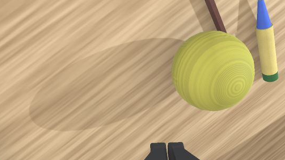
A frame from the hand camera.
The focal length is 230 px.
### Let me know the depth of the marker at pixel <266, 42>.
Approx. 23cm.

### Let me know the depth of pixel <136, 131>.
Approx. 24cm.

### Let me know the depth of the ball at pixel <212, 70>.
Approx. 16cm.

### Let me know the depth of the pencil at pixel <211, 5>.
Approx. 20cm.

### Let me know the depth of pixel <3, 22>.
Approx. 16cm.

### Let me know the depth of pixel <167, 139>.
Approx. 25cm.

